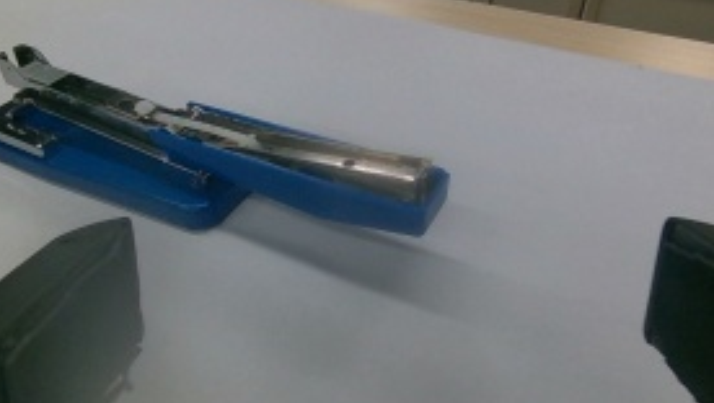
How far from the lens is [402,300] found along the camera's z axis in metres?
0.189

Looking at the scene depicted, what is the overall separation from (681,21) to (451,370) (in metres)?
1.412

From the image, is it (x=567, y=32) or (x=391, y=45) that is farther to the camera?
(x=567, y=32)

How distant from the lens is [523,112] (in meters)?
0.280

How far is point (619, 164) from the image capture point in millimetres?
246

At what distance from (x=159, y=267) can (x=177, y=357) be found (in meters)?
0.041

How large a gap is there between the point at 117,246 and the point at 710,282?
3.35 inches

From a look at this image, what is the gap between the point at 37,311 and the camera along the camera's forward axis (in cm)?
6.5

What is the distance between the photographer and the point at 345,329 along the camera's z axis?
0.180 m

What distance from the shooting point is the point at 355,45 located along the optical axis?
340 mm

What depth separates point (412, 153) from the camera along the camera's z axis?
10.01 inches

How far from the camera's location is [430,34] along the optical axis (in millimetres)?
349

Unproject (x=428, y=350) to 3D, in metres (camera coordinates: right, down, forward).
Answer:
(0.022, 0.046, 0.174)

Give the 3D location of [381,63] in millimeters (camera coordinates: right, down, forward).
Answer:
(14, -79, 322)

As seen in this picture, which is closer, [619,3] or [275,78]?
[275,78]

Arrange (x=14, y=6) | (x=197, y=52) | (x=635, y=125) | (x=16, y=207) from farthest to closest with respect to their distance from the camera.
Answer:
(x=14, y=6) > (x=197, y=52) > (x=635, y=125) > (x=16, y=207)

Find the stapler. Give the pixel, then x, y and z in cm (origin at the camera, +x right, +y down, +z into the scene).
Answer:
(205, 153), at (-5.6, -1.8, 20.7)

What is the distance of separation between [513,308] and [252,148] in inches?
4.16
